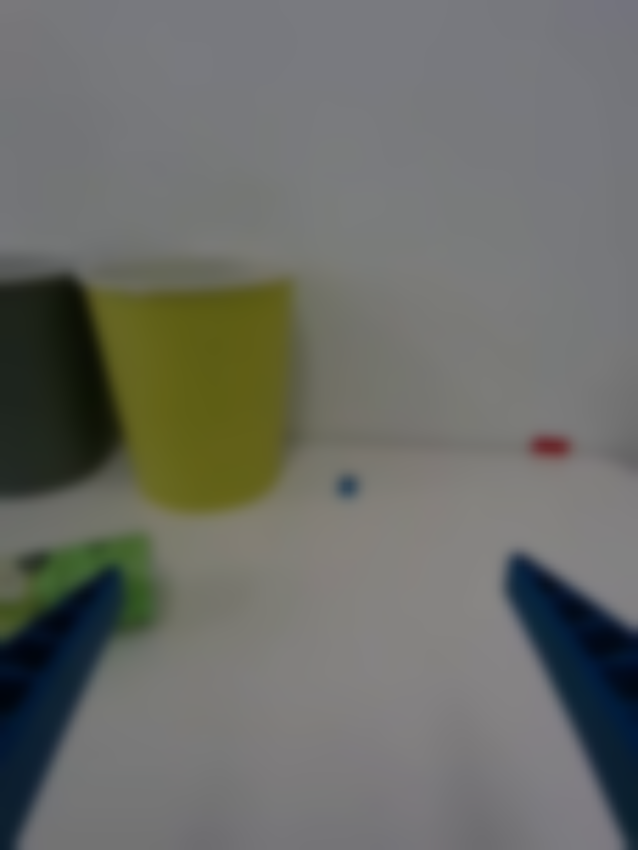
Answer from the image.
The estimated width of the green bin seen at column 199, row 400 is 16.8cm.
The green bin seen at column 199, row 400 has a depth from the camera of 46.3cm.
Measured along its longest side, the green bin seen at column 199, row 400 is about 28.5cm.
